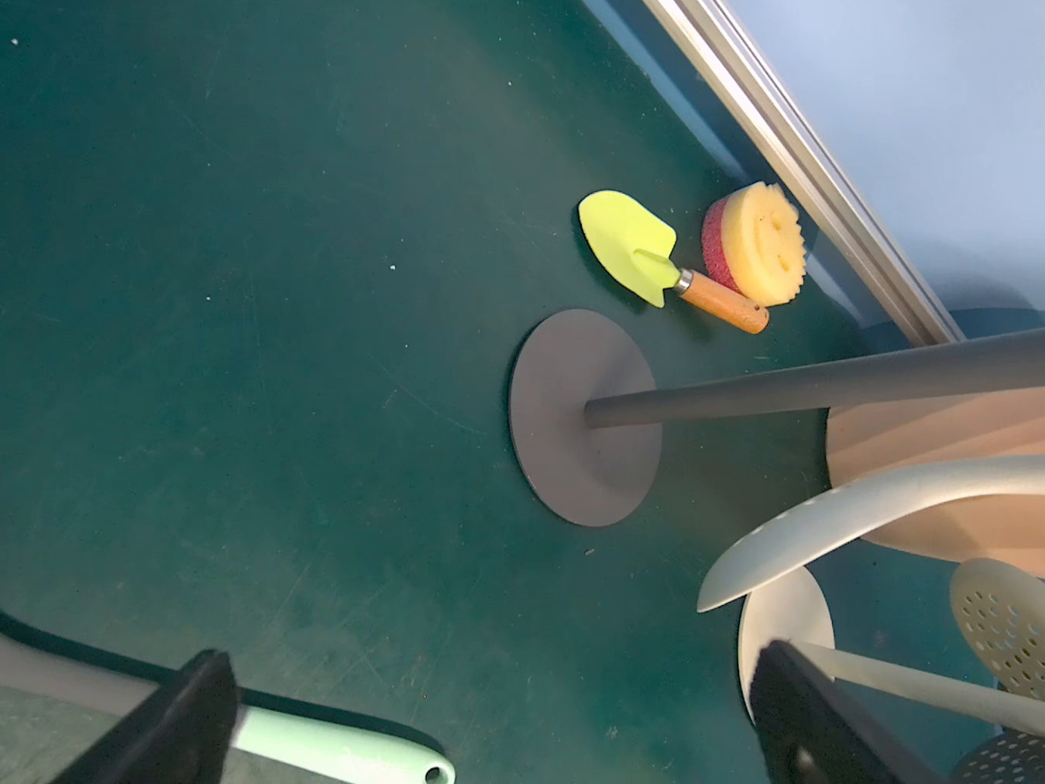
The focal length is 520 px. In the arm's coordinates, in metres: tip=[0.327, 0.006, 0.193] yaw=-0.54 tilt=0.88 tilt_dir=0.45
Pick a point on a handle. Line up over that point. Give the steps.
Handle: at (696, 287)
Going straight down, the gripper lands at: (279, 556)
Offset right in the picture ≈ 0.285 m
Offset up in the picture ≈ 0.170 m
Picture right, in the arm's axes = (cos(yaw), sin(yaw)) = (cos(-0.54), sin(-0.54)) = (0.858, -0.514)
Picture up, in the arm's axes = (-sin(yaw), cos(yaw)) = (0.514, 0.858)
Move = offset right × picture right + offset up × picture up = 0.285 × (0.858, -0.514) + 0.170 × (0.514, 0.858) = (0.332, -0.001) m
New position = tip + move = (0.327, 0.006) + (0.332, -0.001) = (0.659, 0.005) m
Length of the move = √(0.332² + (-0.001)²) = 0.332 m
Lined up before moving (within 0.02 m)? 0.332 ≥ 0.02, so no
